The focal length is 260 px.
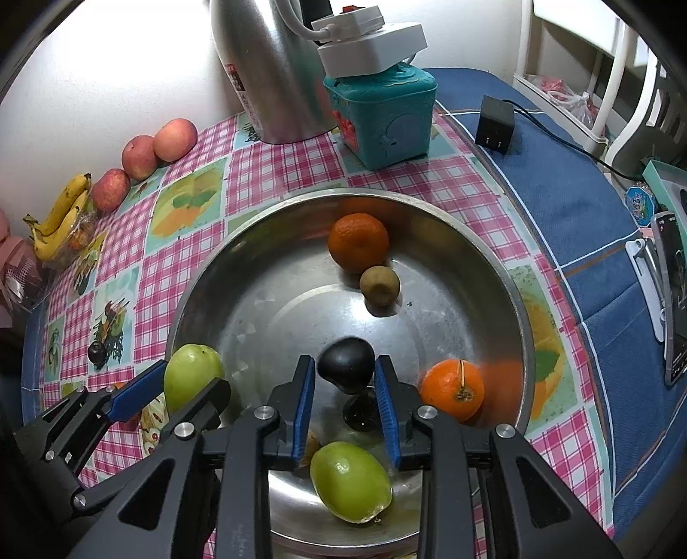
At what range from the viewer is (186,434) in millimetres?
62

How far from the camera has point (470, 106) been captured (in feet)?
0.83

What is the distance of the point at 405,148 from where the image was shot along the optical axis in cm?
20.6

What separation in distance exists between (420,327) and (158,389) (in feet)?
0.58

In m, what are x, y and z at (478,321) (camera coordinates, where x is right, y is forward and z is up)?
(0.086, 0.151, -0.016)

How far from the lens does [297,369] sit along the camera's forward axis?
0.11 metres

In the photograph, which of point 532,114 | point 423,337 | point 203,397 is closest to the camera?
point 203,397

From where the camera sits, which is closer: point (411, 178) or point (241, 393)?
point (241, 393)

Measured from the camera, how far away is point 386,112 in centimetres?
16.5

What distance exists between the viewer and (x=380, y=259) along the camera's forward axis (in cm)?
16.9

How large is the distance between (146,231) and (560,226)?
1.493 feet

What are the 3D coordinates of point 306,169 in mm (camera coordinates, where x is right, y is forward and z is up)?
(-36, 240, 125)

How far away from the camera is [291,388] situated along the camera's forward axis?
3.70 inches

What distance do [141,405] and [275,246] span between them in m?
0.15

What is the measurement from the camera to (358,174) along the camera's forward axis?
22.7 cm

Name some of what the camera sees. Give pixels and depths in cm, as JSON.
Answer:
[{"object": "stem scar", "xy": [464, 393], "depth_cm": 11.8}, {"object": "smooth green oval fruit", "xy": [350, 480], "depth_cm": 10.8}, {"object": "small brownish round fruit", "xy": [379, 285], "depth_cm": 15.6}, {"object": "small glossy black plum-like fruit", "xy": [346, 364], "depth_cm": 11.3}]

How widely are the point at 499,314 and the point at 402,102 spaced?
0.549 ft

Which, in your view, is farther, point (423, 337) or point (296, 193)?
point (296, 193)
